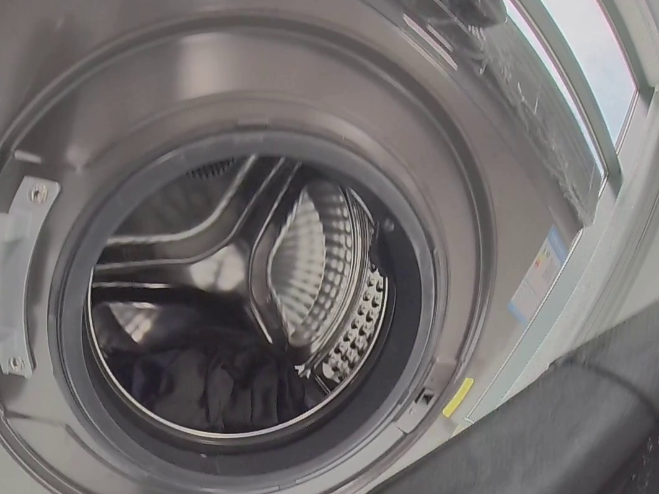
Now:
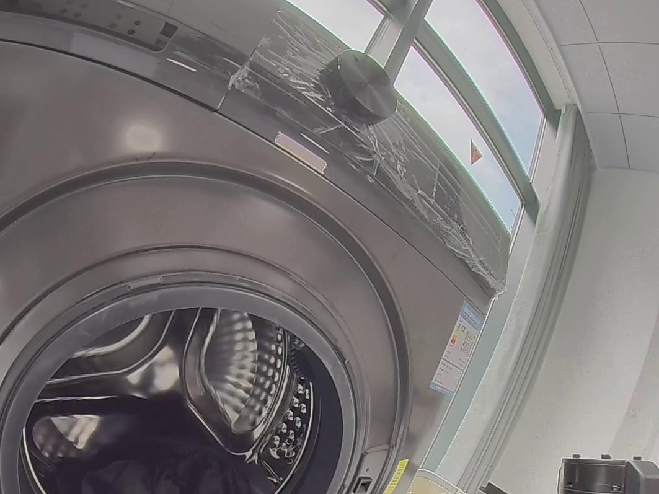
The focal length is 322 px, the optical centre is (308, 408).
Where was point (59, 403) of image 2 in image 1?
[118, 289]
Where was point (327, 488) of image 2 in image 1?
[389, 392]
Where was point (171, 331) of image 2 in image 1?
[242, 228]
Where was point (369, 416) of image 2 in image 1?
[444, 322]
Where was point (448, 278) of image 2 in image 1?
[540, 197]
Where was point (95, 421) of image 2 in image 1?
[153, 316]
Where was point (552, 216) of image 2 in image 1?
[635, 193]
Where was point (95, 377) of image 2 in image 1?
[158, 265]
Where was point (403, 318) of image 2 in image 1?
[494, 224]
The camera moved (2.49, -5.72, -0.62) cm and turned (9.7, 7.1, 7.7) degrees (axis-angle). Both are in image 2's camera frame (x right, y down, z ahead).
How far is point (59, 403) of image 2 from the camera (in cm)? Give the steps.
Same point in image 1: (118, 289)
Lens distortion: too large to triangulate
Depth ≈ 40.9 cm
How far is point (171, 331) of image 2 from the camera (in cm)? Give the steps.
Same point in image 1: (242, 228)
Lens distortion: too large to triangulate
Depth ≈ 44.9 cm
